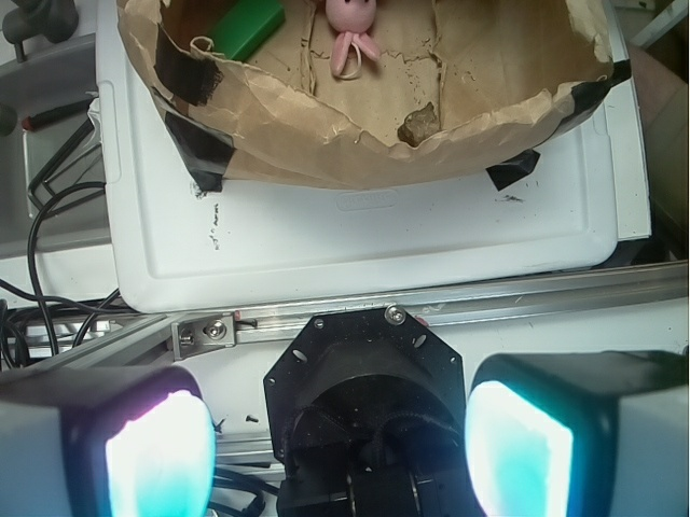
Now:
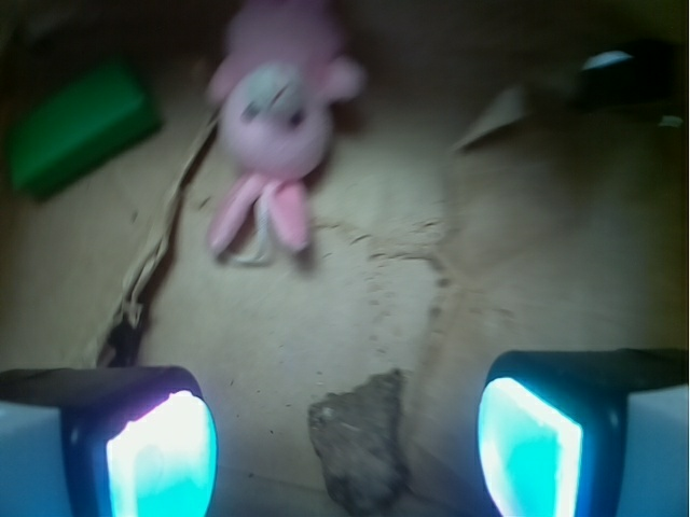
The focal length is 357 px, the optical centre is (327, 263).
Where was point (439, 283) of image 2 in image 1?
[437, 66]
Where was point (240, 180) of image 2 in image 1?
[339, 37]
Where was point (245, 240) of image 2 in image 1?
[346, 68]
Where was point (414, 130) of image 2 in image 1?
out of view
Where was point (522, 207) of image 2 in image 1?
[466, 23]
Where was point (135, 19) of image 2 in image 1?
out of view
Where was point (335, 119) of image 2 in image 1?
out of view
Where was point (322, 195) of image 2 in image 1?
[375, 38]
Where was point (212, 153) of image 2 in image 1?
[316, 30]
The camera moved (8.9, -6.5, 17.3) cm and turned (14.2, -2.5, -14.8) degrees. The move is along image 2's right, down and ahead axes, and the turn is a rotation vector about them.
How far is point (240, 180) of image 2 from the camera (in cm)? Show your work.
In image 1: (339, 37)
Lens distortion: too large to triangulate
Estimated depth: about 12.9 cm
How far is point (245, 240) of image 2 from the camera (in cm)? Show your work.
In image 1: (346, 68)
Lens distortion: small
Corrected for the turn = (346, 68) rotated by (-14.2, 2.5, 14.8) degrees = (393, 181)
Parallax in x = 393 - 245 = 148 px
Pixels from centre = 393 - 327 = 66 px
Depth = (focal length * move right - pixels from centre * move ahead) / parallax = (357 * 8.9 - 66 * 17.3) / 148 = (3177.3 - 1141.8) / 148 = 2035.5 / 148 = 13.8 cm
